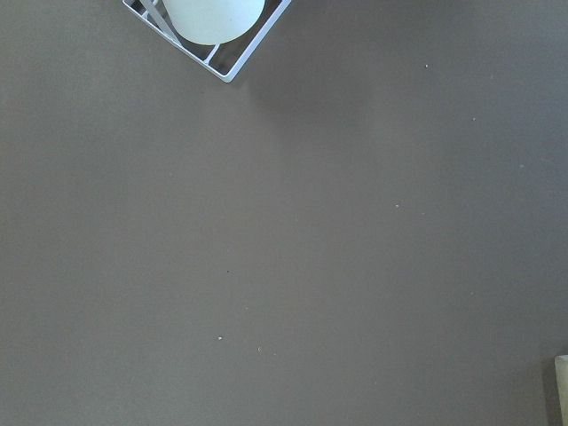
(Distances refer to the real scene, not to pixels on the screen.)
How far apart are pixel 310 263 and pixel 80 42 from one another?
32.1 cm

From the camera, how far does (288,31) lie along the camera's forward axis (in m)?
0.400

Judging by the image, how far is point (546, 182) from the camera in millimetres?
373

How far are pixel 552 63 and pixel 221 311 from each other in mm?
384

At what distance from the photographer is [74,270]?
40.3cm

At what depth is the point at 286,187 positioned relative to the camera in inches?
15.40

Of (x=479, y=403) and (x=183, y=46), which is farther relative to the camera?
(x=183, y=46)

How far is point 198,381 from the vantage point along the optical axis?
1.269 ft

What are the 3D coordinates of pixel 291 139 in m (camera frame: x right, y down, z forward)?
(0.007, -0.072, 0.394)

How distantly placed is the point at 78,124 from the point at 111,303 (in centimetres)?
18.0

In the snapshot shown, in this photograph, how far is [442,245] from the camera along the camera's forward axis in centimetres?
37.7

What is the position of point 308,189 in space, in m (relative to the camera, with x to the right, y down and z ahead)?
(0.023, -0.024, 0.389)

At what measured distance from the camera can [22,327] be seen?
0.403 m

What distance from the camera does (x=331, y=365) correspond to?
378 millimetres

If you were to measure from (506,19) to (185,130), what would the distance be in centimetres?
32.1

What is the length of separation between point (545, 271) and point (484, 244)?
5.8cm

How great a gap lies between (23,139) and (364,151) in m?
0.340

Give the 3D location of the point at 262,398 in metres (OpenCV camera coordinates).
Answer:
(-0.020, 0.169, 0.381)

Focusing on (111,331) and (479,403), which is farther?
(111,331)

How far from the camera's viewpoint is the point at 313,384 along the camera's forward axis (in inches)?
14.89
